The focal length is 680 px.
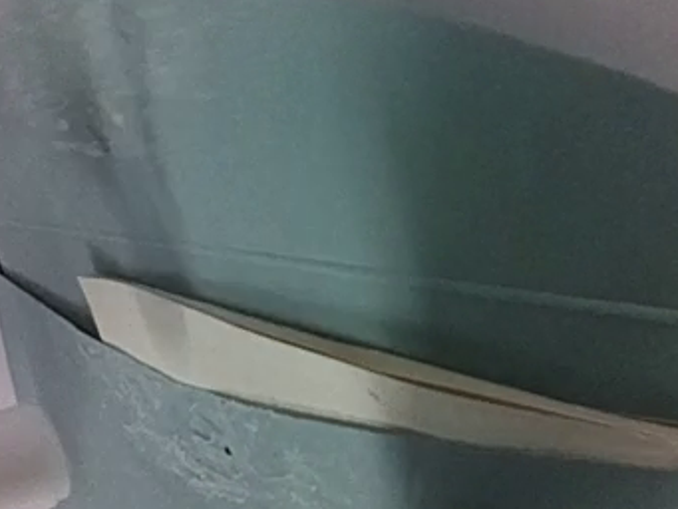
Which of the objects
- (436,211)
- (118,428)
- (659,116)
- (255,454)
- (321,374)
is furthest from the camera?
(118,428)

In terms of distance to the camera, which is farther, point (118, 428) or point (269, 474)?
point (118, 428)

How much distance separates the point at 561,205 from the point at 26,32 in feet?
0.423

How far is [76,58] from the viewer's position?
0.424 feet

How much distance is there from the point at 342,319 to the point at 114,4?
0.234 feet

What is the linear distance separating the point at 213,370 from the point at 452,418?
0.052m

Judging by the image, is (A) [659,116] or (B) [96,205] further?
(B) [96,205]

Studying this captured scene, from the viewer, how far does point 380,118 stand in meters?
0.082

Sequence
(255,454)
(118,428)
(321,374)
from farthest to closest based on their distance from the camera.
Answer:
1. (118,428)
2. (255,454)
3. (321,374)

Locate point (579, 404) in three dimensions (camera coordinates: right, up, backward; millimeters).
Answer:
(27, -17, -73)

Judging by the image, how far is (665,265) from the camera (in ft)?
0.206

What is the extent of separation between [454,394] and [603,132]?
39 mm

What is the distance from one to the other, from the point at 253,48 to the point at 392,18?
0.025 meters

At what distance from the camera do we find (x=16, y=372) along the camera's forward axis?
0.685 ft

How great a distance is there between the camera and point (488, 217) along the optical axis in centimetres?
7.6

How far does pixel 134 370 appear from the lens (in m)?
0.148

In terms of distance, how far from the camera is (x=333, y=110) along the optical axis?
0.087m

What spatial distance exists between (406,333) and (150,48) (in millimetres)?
66

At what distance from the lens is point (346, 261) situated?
93 millimetres

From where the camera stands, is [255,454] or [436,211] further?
[255,454]

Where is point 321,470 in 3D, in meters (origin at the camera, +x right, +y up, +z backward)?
(-0.004, -0.036, -0.110)

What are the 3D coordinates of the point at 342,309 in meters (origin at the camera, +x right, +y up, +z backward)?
(0.001, -0.008, -0.096)

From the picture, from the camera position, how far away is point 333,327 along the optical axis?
3.89 inches
